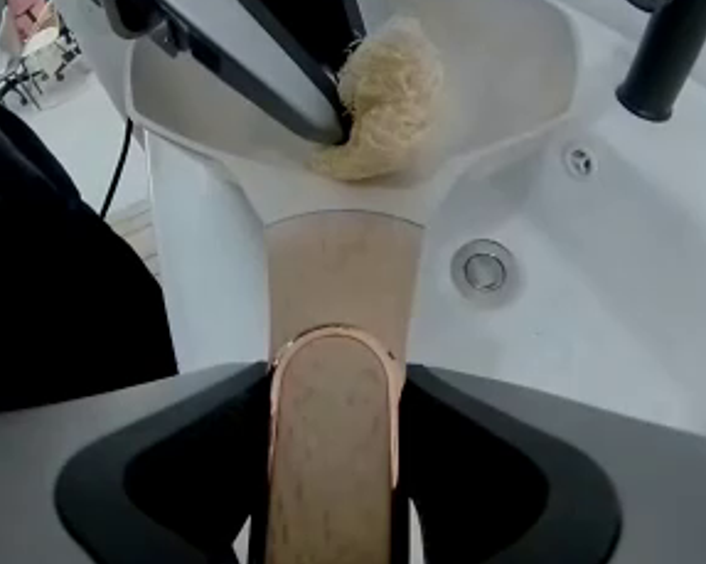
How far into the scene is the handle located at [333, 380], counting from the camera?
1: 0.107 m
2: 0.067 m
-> 1: 0.107 m
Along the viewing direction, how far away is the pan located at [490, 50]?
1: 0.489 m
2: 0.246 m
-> 2: 0.246 m
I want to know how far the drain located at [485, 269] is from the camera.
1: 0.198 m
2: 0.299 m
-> 2: 0.299 m
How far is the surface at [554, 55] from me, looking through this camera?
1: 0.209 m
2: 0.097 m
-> 1: 0.209 m
